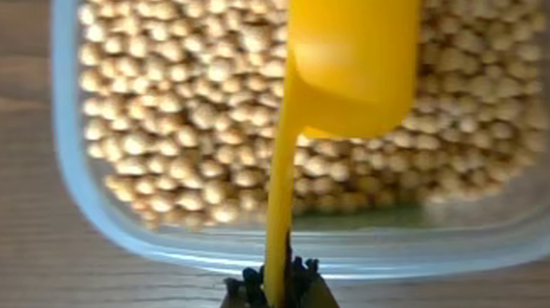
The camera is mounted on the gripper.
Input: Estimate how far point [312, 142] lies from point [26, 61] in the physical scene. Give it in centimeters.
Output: 15.4
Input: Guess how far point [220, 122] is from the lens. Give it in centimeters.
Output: 16.9
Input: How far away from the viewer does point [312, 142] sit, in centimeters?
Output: 16.7
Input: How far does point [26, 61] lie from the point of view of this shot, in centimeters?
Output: 24.7
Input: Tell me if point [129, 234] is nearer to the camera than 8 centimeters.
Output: No
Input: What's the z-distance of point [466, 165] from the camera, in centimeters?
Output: 16.6
